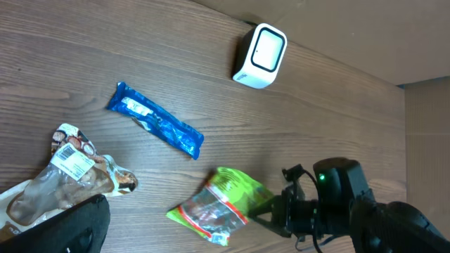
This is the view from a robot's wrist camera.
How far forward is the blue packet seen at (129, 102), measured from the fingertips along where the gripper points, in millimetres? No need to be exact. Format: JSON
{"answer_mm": 307}
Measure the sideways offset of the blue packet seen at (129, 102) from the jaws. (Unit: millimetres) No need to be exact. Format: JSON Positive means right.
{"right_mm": -171}
